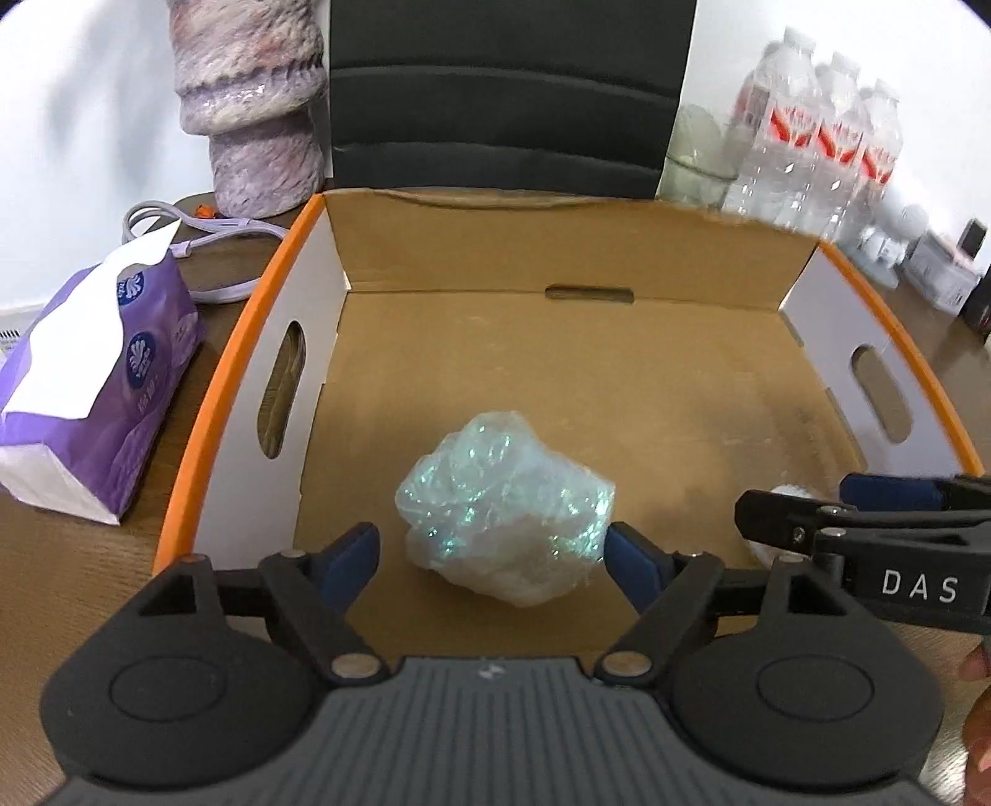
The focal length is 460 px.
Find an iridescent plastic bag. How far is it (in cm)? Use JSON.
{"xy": [500, 513], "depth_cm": 13.5}
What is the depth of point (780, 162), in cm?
33.4
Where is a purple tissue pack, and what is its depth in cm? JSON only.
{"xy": [98, 336], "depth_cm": 14.3}
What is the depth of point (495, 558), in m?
0.134
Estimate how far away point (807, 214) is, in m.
0.384
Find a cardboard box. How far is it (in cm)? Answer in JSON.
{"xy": [679, 351], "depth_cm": 26.2}
